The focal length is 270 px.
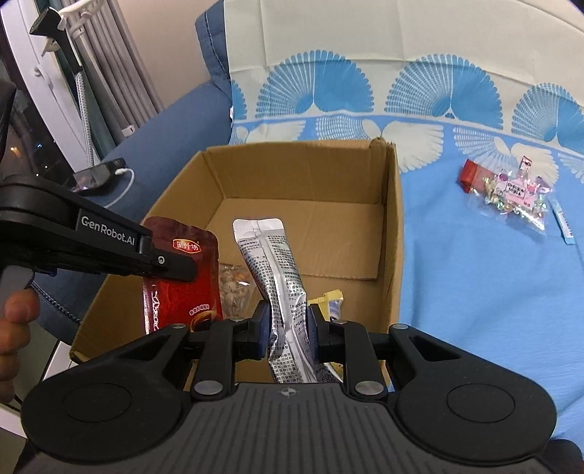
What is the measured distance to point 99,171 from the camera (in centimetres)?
36.4

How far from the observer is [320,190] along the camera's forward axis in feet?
1.287

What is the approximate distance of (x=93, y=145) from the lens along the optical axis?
2.258ft

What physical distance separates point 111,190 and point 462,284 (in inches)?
20.08

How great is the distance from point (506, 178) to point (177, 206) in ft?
1.676

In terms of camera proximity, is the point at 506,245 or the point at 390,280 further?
the point at 506,245

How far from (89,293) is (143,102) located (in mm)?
854

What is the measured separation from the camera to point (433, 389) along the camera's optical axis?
5.1 centimetres

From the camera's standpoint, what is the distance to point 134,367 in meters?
0.059

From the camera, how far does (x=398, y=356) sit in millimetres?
76

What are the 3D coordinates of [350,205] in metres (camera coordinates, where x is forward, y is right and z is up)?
(0.388, 0.089, 0.056)

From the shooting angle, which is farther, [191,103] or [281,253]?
[191,103]

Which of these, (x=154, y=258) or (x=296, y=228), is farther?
(x=296, y=228)

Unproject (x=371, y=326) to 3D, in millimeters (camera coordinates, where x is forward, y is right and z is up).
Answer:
(267, 85, -85)

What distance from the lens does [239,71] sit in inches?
21.73

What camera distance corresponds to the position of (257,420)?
46 mm

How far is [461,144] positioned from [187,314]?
0.562 meters
